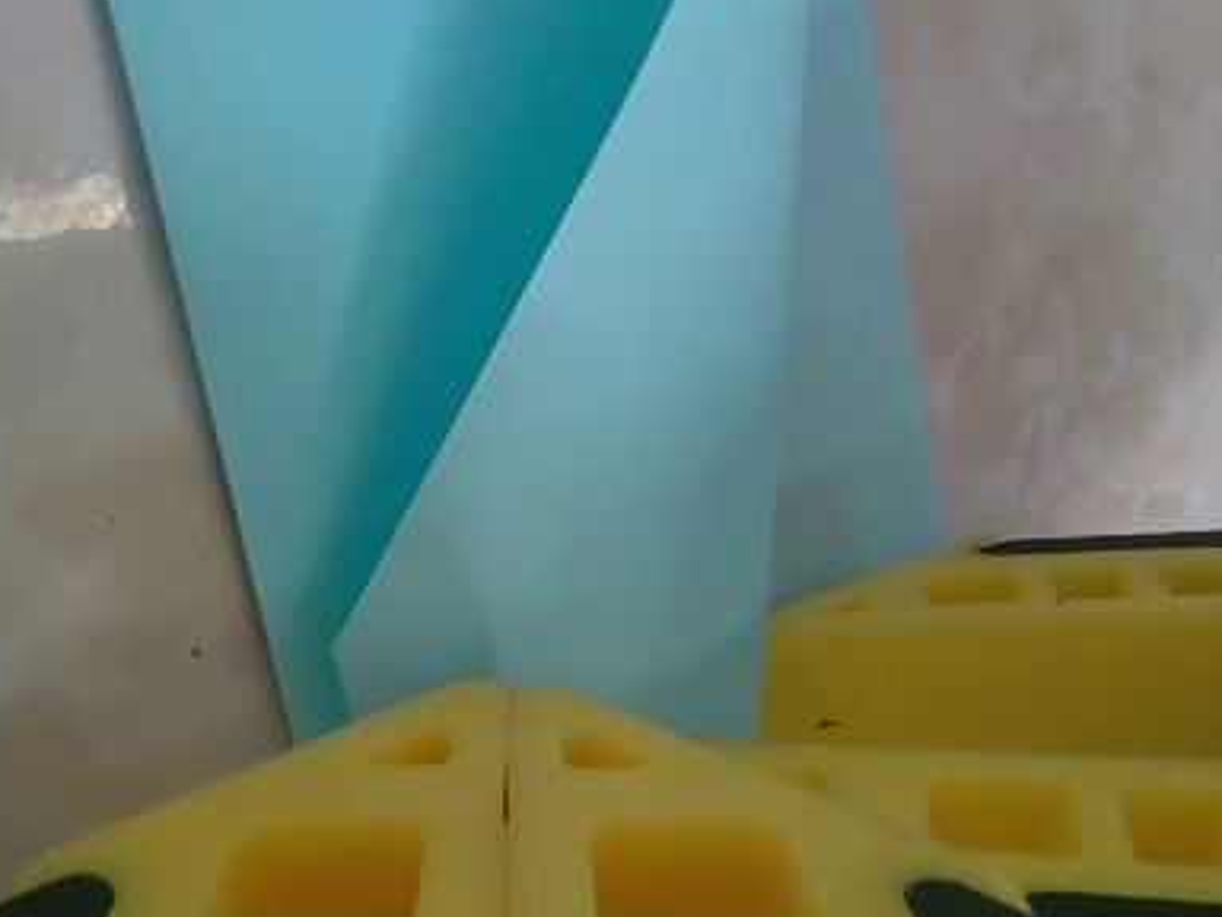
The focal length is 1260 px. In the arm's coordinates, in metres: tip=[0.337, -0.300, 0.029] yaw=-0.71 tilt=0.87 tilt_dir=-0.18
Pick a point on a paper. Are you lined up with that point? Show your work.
Paper: pixel (498, 49)
Where the gripper would land if lowered vertically: (512, 748)
Gap right in the picture ≈ 0.010 m
Gap up in the picture ≈ 0.053 m
Picture right, in the arm's axes = (cos(yaw), sin(yaw)) = (cos(-0.71), sin(-0.71)) = (0.758, -0.652)
Picture up, in the arm's axes = (-sin(yaw), cos(yaw)) = (0.652, 0.758)
Move = gap right · picture right + gap up · picture up = 0.010 · (0.758, -0.652) + 0.053 · (0.652, 0.758) = (0.042, 0.034) m
Goal = tip + move = (0.337, -0.300) + (0.042, 0.034) = (0.379, -0.266) m
Length of the move = √(0.042² + 0.034²) = 0.054 m
Lined up (within 0.02 m)? 0.054 ≥ 0.02, so no
